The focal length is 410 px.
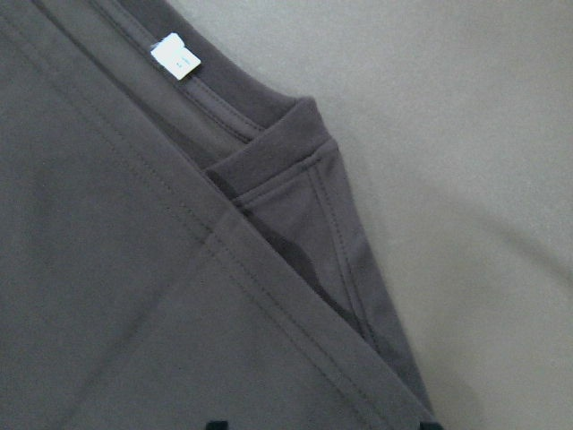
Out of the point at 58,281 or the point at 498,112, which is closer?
the point at 498,112

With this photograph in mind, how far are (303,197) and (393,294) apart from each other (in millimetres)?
51

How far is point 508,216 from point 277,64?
10.6 centimetres

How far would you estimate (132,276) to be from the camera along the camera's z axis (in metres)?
0.173

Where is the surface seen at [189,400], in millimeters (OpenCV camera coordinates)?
(-40, 77, 169)

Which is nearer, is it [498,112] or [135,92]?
[498,112]

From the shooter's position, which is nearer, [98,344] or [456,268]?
[456,268]

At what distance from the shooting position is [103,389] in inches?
6.91

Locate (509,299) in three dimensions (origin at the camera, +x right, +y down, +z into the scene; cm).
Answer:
(8.2, 3.2, 15.2)

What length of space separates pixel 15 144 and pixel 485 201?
0.646 ft

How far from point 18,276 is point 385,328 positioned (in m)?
0.158

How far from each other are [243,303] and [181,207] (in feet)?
0.153

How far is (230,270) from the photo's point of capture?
0.545 feet

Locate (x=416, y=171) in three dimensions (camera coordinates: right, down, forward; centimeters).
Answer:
(4.9, -1.6, 15.8)

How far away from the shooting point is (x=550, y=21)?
0.151 meters

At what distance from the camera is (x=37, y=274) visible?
18.0 cm

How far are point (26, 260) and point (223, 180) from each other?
0.095m

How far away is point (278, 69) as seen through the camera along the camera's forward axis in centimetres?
16.6

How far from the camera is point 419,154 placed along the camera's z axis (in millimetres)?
157

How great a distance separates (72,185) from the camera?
0.178m

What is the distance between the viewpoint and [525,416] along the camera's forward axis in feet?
0.495
